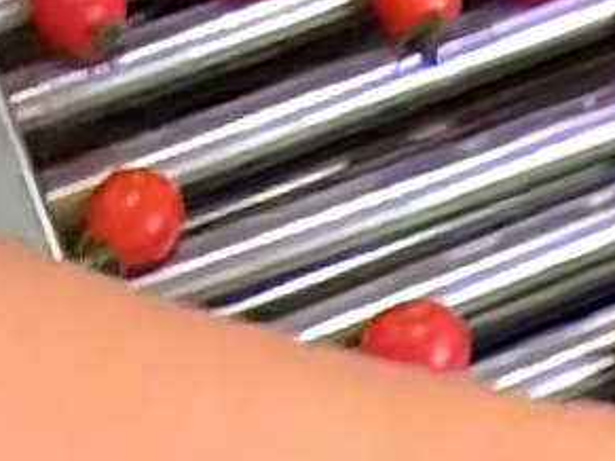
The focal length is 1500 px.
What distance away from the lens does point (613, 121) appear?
440 mm

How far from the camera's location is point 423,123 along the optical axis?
0.444m

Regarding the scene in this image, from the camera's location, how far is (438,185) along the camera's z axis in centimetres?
43.3

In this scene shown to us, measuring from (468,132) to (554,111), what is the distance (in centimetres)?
2.6

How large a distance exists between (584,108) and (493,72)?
1.16 inches

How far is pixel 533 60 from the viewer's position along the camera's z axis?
45.0 centimetres

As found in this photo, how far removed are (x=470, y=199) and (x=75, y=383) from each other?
0.244 meters

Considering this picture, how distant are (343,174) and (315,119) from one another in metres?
0.018

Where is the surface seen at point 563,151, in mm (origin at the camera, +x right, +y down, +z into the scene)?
(75, -23, 439)

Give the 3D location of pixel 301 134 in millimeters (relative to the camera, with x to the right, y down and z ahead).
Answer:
(-2, -28, 443)

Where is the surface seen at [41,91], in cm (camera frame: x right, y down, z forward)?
(-7.7, -4.0, 43.4)

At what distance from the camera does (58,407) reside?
0.205 metres

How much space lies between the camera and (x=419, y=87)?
1.463ft

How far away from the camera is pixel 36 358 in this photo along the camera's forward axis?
0.207 m

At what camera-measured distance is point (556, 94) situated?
17.50 inches

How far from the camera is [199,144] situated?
1.428ft
